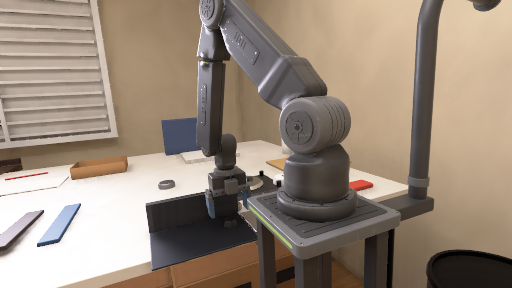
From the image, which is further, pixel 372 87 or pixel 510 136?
pixel 372 87

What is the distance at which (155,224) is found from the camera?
70.3 cm

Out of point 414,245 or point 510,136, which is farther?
point 414,245

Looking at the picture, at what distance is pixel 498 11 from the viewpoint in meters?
0.80

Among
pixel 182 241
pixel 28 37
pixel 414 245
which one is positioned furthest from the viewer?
pixel 28 37

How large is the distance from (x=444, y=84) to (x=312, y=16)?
943 millimetres

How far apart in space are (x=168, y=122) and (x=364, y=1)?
1324 mm

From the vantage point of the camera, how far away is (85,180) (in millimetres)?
1270

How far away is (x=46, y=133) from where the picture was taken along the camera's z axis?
2.21 meters

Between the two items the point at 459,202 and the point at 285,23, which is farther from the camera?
the point at 285,23

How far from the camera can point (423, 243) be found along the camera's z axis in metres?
1.13

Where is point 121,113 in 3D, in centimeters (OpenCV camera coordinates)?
(-132.8, -30.1, 253.0)

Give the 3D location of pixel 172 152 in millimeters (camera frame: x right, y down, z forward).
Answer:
(-569, 58, 1747)

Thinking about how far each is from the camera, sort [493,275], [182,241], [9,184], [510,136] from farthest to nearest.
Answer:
[9,184] → [510,136] → [493,275] → [182,241]

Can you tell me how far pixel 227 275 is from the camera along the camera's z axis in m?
1.11

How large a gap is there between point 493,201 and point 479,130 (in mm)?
246

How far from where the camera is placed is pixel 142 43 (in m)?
2.52

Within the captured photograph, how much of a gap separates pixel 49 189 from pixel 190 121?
0.85m

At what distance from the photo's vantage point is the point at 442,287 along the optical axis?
69.8 cm

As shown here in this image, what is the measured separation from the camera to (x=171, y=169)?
1382 mm

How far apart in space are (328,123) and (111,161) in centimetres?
148.4

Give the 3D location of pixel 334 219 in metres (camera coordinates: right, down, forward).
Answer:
(0.116, 0.112, 0.379)

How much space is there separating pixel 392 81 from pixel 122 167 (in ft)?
4.62
